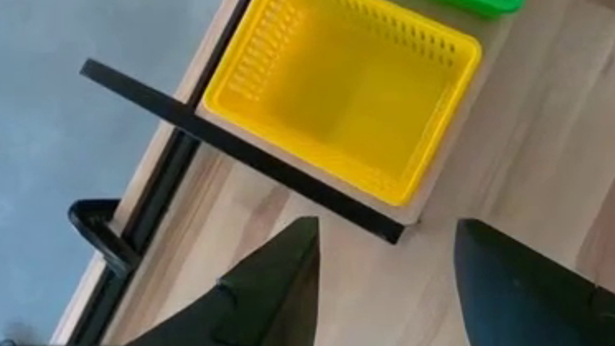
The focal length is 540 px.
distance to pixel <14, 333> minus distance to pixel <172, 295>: 107.8 cm
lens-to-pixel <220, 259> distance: 47.6 cm
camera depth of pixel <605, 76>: 39.6 cm
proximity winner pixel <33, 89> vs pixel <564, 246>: pixel <564, 246>
